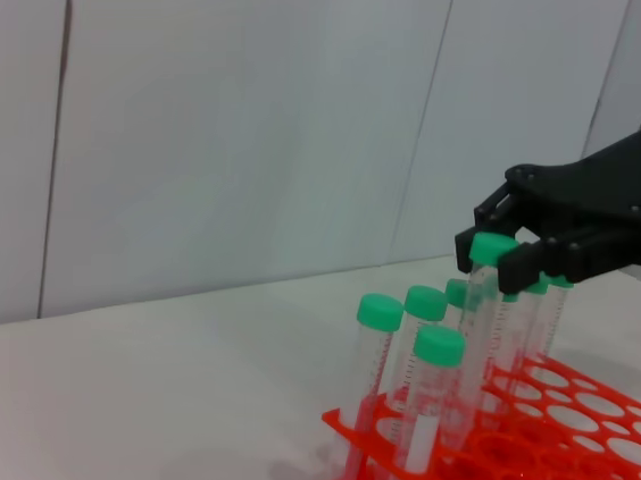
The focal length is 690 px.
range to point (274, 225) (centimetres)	63
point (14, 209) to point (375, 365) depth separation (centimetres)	13
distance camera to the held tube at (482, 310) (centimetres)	33
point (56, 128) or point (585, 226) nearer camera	point (585, 226)
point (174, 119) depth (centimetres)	52
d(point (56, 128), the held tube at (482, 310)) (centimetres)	31
